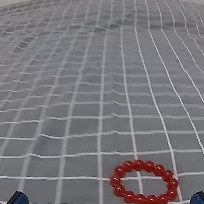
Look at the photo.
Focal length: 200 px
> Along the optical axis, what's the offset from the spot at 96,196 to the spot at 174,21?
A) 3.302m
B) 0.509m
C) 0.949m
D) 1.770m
B
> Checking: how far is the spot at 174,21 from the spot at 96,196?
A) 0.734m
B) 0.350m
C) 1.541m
A
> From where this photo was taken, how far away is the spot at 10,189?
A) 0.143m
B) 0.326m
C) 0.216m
C
